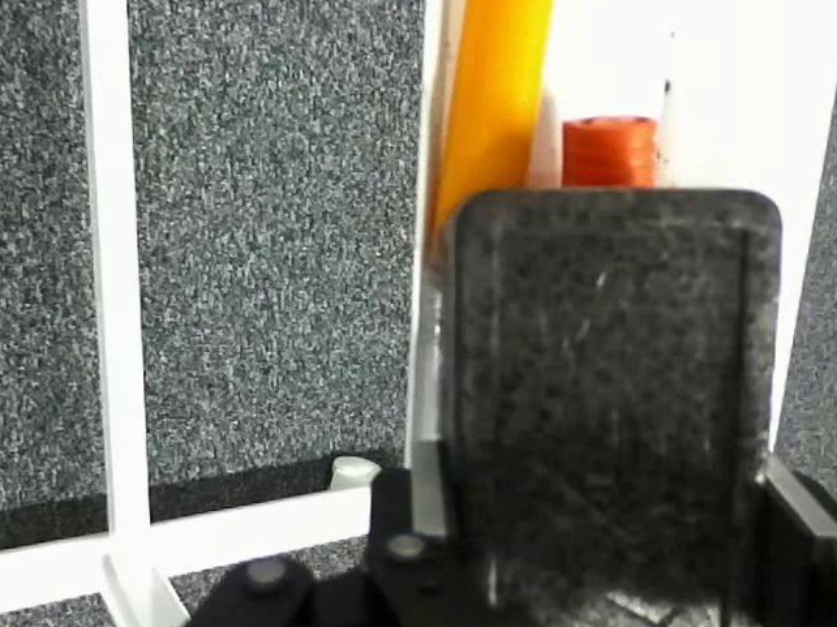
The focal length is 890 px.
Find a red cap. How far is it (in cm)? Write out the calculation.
Location: (608, 154)
Endpoints: (561, 151), (659, 151)
Apparent size = 659 - 561 = 98 px
Real size ~ 1.9 cm
Distance from the camera = focal length * real size / apparent size = 890 * 1.9 / 98 = 17.3 cm
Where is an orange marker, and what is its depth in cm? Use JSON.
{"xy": [502, 47], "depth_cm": 16.0}
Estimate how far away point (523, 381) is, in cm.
14.2
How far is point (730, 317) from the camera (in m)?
0.14
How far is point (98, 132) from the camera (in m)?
0.72
